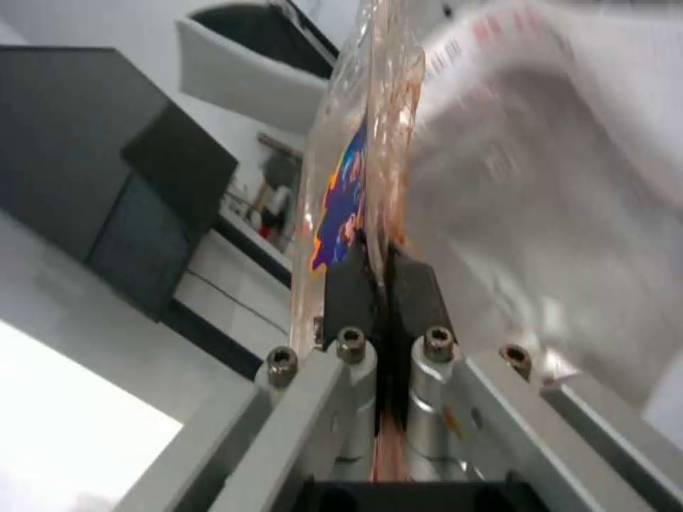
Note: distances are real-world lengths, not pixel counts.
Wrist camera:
1. distance pixel x=63, y=225 and pixel x=125, y=165
Use a full sentence.
The real-world distance between pixel x=63, y=225 and pixel x=125, y=165 is approximately 27.5 centimetres.
2. Of pixel x=125, y=165 and pixel x=63, y=225, which is a longer way from the camera? Use a full sentence.
Of pixel x=125, y=165 and pixel x=63, y=225, the one sitting further away is pixel x=125, y=165.
3. Estimate depth: pixel x=54, y=430. Use a full sentence.
From where the picture was taken, pixel x=54, y=430 is about 79.7 centimetres away.
4. I want to know how far pixel x=267, y=286 is from the camera. Use a full sentence.
The estimated depth of pixel x=267, y=286 from the camera is 144.9 centimetres.
5. Tell me how far into the scene pixel x=159, y=285 sits, measured from the camera. Use a full sentence.
Pixel x=159, y=285 lies at roughly 85.9 centimetres from the camera.
6. In this picture, how far from the camera is pixel x=57, y=68? Use a full sentence.
Pixel x=57, y=68 appears at a camera distance of 100.5 centimetres.
7. At what distance from the camera does pixel x=181, y=366 appear? Use a full sentence.
In this image, the depth of pixel x=181, y=366 is roughly 95.2 centimetres.
8. Please give distance of pixel x=57, y=68 from pixel x=54, y=430. Use a full sentence.
The distance from pixel x=57, y=68 to pixel x=54, y=430 is 76.1 centimetres.
